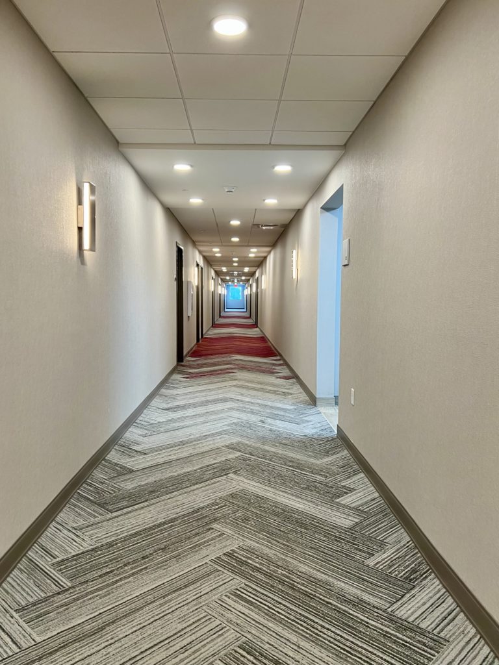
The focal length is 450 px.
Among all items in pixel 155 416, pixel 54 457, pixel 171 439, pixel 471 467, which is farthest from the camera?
pixel 155 416

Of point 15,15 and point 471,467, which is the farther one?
point 15,15

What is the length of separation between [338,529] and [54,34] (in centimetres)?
283

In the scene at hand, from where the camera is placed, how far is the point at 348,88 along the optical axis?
8.86 feet

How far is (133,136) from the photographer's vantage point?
3.51 metres

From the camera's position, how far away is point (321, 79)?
2.60m

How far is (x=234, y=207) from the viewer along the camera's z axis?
20.0 ft

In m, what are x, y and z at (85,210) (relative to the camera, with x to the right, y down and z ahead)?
(-1.02, -0.76, 2.78)

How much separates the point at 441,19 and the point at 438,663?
99.0 inches

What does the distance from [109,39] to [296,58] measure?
3.12 feet

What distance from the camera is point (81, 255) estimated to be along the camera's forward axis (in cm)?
284

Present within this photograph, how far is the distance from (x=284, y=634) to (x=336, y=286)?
383 centimetres

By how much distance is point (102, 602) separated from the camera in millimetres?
1746

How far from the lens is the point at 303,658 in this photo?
1481 mm

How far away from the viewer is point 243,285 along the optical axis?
3922 cm

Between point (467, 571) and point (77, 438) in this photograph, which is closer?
point (467, 571)

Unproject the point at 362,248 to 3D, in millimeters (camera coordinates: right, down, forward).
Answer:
(818, -607, 3234)

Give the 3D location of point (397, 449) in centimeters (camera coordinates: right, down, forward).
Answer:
(81, 64, 246)

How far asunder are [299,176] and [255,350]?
6050 mm

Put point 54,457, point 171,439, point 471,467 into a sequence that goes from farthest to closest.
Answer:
point 171,439 → point 54,457 → point 471,467

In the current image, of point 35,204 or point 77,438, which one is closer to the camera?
point 35,204

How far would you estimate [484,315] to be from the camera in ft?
5.24

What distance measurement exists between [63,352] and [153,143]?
204cm
